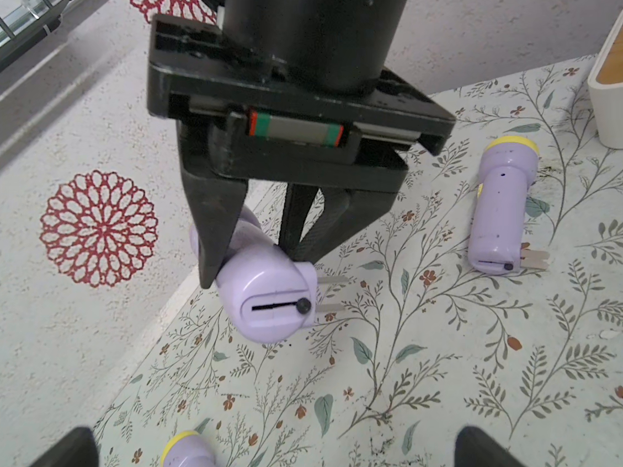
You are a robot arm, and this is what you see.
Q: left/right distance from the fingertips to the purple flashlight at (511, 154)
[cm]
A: Just about 20.6cm to the right.
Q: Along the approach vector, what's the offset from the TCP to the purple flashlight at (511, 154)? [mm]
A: Looks like 265mm.
